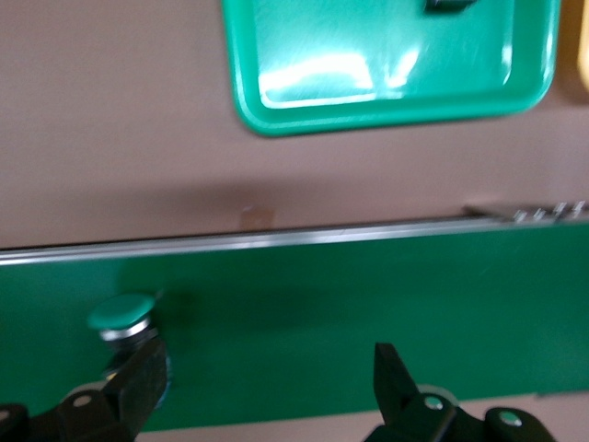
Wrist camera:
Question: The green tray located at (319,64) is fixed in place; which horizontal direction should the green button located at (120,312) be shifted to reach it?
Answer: Right

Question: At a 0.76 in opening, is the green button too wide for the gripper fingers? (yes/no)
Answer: Yes

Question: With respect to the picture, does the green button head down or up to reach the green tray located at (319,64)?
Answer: Up

